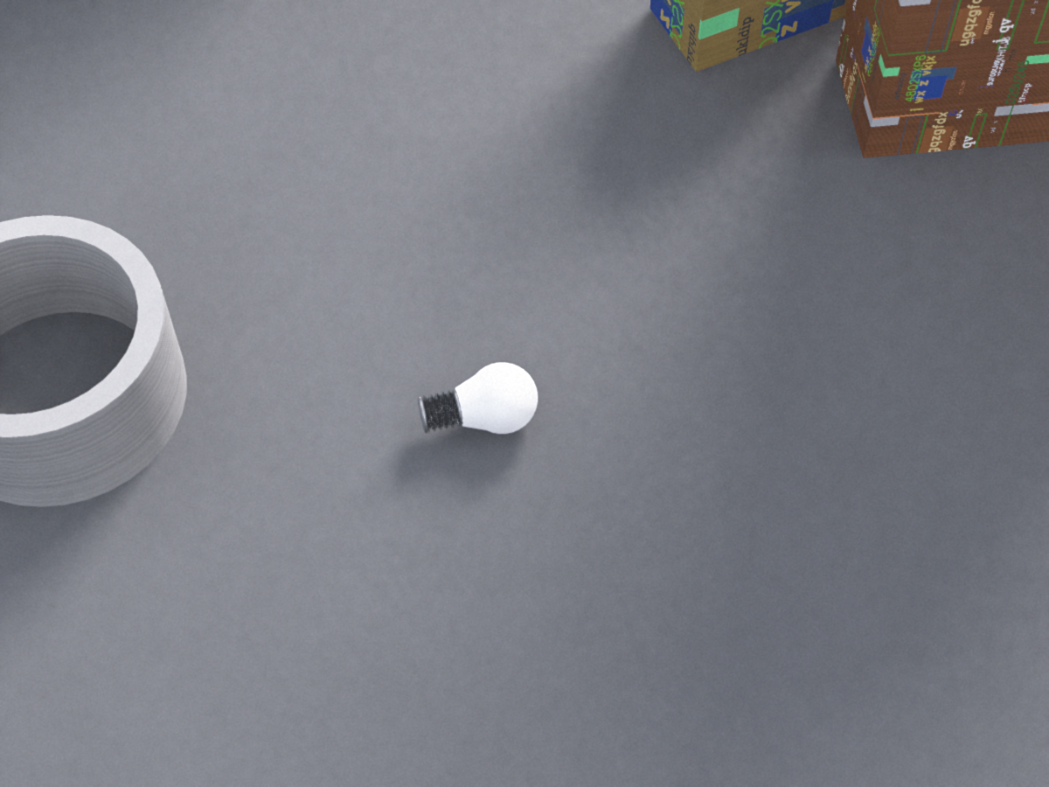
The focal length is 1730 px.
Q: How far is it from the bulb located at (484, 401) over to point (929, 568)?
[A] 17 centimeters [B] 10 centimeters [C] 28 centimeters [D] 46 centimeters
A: A
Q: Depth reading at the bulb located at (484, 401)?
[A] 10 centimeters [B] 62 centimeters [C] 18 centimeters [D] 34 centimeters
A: B
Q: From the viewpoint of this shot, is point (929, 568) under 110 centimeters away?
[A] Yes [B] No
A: A
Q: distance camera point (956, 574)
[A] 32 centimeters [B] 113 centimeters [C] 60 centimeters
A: C
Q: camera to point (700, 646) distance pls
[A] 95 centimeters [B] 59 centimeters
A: B
